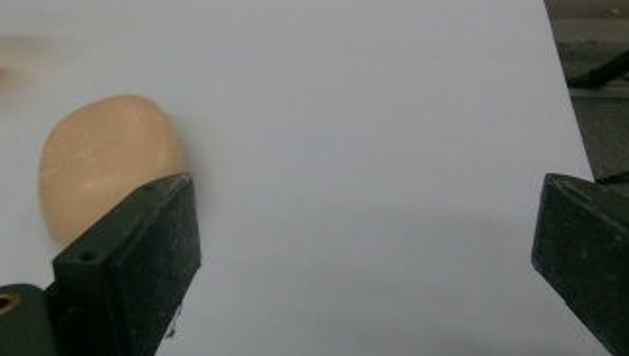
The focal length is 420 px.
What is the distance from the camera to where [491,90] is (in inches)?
7.83

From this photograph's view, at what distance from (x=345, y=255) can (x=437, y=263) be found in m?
0.031

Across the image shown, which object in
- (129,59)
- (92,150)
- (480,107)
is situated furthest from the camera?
(129,59)

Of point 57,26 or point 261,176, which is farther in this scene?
point 57,26

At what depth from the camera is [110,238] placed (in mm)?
70

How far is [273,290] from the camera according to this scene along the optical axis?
14.3 centimetres

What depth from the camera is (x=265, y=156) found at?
19.0cm

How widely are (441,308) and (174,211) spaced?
0.285 ft

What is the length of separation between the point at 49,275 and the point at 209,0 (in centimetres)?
24.8

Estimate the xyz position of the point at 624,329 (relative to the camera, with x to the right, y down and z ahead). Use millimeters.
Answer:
(51, 25, 67)

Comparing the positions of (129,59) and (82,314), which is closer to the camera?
(82,314)

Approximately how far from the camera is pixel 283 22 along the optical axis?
28.6 cm

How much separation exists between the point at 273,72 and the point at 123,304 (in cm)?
19.1

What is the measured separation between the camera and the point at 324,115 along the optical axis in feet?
0.671

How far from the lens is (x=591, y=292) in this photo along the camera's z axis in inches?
2.94

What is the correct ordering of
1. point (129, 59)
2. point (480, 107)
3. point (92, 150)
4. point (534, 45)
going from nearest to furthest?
point (92, 150)
point (480, 107)
point (534, 45)
point (129, 59)

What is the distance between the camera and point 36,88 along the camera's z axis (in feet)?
0.913

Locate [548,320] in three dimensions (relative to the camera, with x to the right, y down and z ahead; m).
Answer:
(0.069, 0.042, 0.122)

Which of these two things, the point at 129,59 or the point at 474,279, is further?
the point at 129,59

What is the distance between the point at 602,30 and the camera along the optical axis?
135.6 centimetres

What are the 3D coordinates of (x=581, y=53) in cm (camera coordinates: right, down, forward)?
(85.0, -39.7, 129.9)

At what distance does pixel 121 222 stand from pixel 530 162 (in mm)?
149
